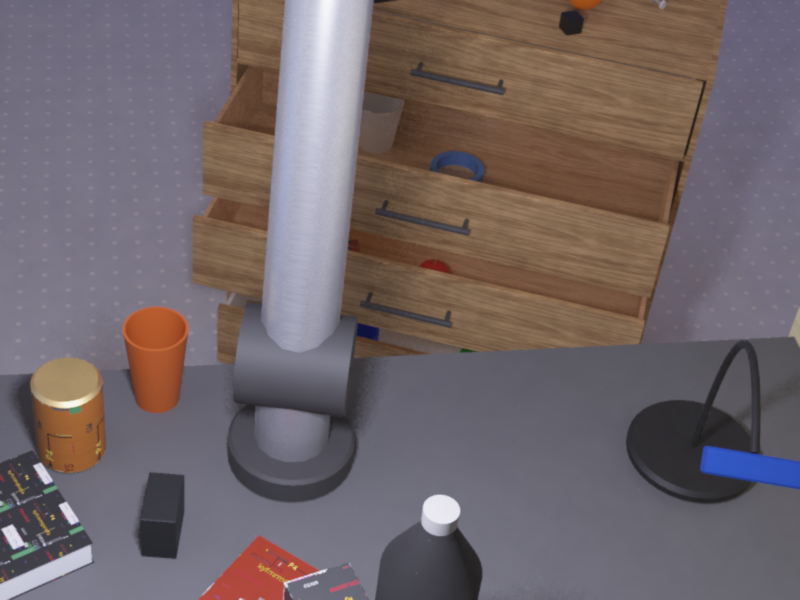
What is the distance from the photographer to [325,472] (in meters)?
1.576

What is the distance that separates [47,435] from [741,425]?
0.790m

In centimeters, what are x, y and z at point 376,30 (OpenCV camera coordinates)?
(-3.9, -44.6, 242.5)

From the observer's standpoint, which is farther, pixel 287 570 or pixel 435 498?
pixel 287 570

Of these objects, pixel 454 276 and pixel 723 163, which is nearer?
pixel 454 276

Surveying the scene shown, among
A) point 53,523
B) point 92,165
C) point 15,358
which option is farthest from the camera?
point 92,165

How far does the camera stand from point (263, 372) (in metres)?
1.485

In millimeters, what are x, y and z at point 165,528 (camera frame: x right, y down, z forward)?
(-237, 231, 1482)

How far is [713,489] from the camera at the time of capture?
1633 millimetres

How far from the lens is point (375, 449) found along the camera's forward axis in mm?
1654

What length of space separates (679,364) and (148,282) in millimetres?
1539

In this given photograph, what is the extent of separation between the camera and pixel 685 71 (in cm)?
234.6

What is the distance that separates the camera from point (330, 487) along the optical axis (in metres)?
1.592

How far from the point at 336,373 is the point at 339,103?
285 millimetres

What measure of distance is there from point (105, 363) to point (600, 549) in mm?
1535

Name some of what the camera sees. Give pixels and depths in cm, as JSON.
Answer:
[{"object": "box", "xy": [162, 515], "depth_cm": 148.0}]

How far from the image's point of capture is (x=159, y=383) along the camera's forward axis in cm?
162.6

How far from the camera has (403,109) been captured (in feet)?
8.721
